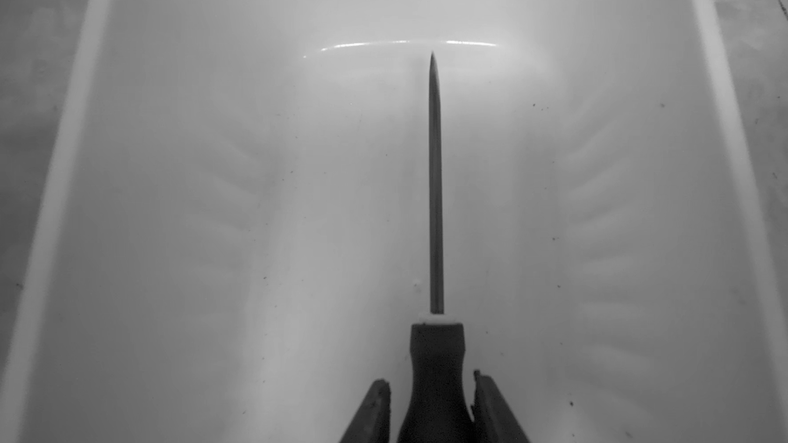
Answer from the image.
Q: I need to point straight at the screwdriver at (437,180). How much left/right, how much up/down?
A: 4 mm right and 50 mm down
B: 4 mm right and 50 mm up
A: B
